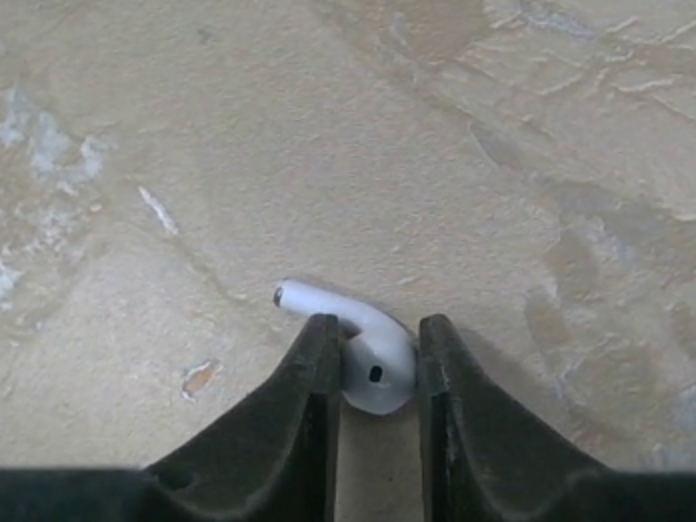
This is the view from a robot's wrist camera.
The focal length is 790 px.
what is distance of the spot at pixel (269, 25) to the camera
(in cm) Somewhere near 17.0 cm.
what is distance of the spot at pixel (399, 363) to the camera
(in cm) Somewhere near 14.6 cm.
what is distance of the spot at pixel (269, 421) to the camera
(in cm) Somewhere near 9.5 cm.
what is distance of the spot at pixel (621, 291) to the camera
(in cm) Somewhere near 15.1 cm.
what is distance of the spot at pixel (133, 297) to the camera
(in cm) Somewhere near 16.2 cm.
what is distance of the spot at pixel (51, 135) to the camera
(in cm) Somewhere near 17.1 cm.
